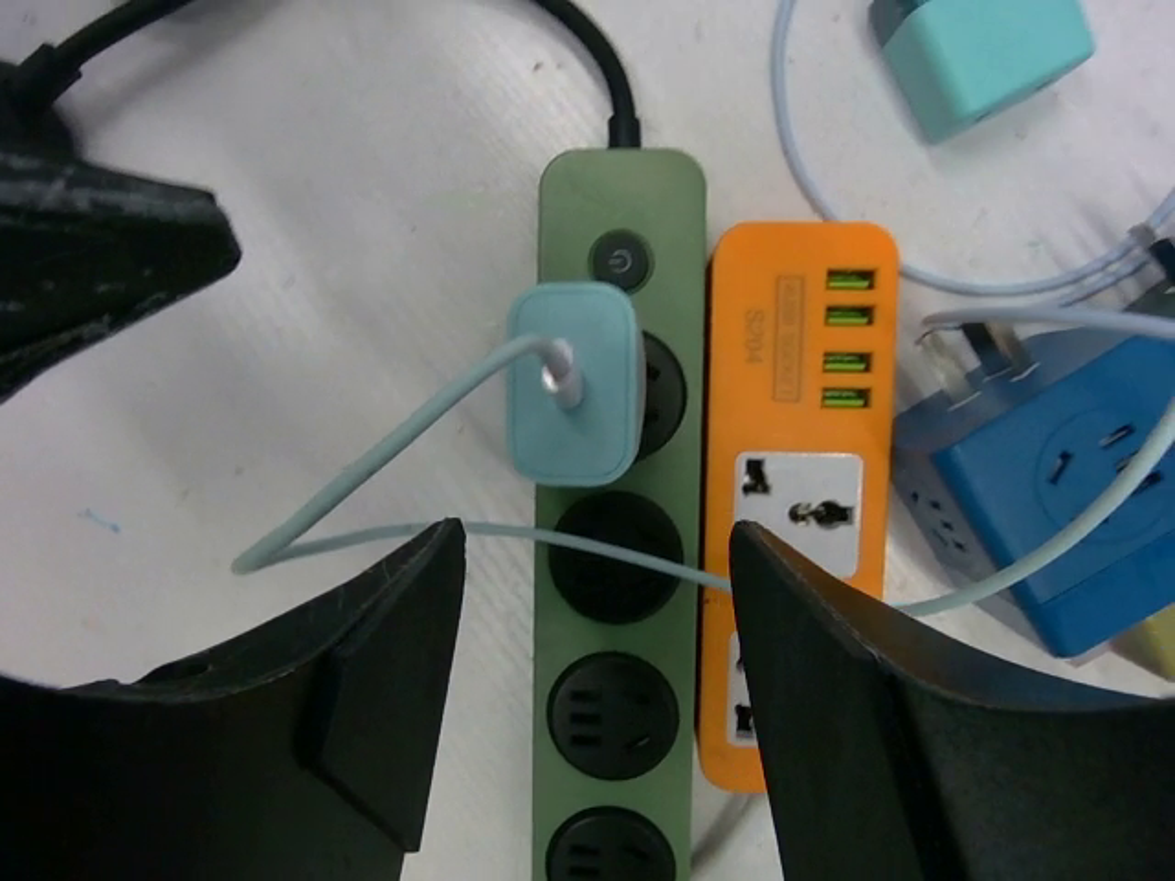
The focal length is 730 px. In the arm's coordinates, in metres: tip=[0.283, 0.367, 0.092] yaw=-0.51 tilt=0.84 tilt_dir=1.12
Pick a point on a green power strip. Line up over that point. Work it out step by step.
Green power strip: at (621, 211)
Where the gripper would land: (609, 512)
Error right in the picture ≈ 0.003 m
Error up in the picture ≈ 0.080 m
Picture right, in the arm's axes = (cos(yaw), sin(yaw)) = (cos(-0.51), sin(-0.51)) = (0.873, -0.488)
Picture up, in the arm's axes = (-sin(yaw), cos(yaw)) = (0.488, 0.873)
Move = error right × picture right + error up × picture up = 0.003 × (0.873, -0.488) + 0.080 × (0.488, 0.873) = (0.042, 0.068) m
Goal = tip + move = (0.283, 0.367) + (0.042, 0.068) = (0.325, 0.435) m
Length of the move = √(0.042² + 0.068²) = 0.080 m
Lined up already (within 0.02 m)? 0.080 ≥ 0.02, so no
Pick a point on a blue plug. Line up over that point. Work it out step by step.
Blue plug: at (581, 445)
Where the gripper would land: (609, 512)
Error right in the picture ≈ -0.004 m
Error up in the picture ≈ 0.019 m
Picture right, in the arm's axes = (cos(yaw), sin(yaw)) = (cos(-0.51), sin(-0.51)) = (0.873, -0.488)
Picture up, in the arm's axes = (-sin(yaw), cos(yaw)) = (0.488, 0.873)
Move = error right × picture right + error up × picture up = -0.004 × (0.873, -0.488) + 0.019 × (0.488, 0.873) = (0.006, 0.019) m
Goal = tip + move = (0.283, 0.367) + (0.006, 0.019) = (0.289, 0.386) m
Length of the move = √(0.006² + 0.019²) = 0.01992 m
Lined up already (within 0.02 m)? 0.01992 < 0.02, so yes
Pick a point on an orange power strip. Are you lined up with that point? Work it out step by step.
Orange power strip: at (801, 292)
Where the gripper would land: (609, 512)
Error right in the picture ≈ 0.050 m
Error up in the picture ≈ 0.058 m
Picture right, in the arm's axes = (cos(yaw), sin(yaw)) = (cos(-0.51), sin(-0.51)) = (0.873, -0.488)
Picture up, in the arm's axes = (-sin(yaw), cos(yaw)) = (0.488, 0.873)
Move = error right × picture right + error up × picture up = 0.050 × (0.873, -0.488) + 0.058 × (0.488, 0.873) = (0.072, 0.026) m
Goal = tip + move = (0.283, 0.367) + (0.072, 0.026) = (0.355, 0.393) m
Length of the move = √(0.072² + 0.026²) = 0.077 m
Lined up (within 0.02 m)? 0.077 ≥ 0.02, so no
